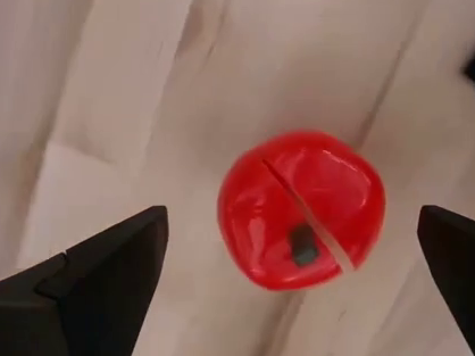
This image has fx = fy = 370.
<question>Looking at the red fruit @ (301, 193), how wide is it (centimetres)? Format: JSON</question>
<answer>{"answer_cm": 5.8}</answer>
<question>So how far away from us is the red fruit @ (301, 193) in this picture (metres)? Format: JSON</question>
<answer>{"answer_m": 0.124}</answer>
